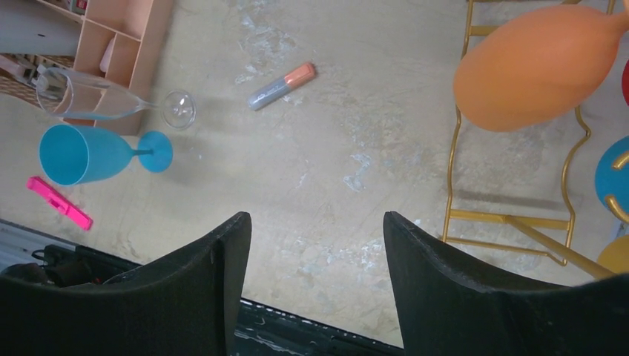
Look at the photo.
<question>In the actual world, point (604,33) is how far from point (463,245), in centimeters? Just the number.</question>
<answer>36</answer>
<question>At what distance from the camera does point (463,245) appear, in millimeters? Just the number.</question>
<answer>475</answer>
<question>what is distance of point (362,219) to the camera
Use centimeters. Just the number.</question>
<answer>51</answer>
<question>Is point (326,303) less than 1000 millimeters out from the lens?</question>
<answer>Yes.</answer>
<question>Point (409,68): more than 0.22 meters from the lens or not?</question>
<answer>Yes.</answer>
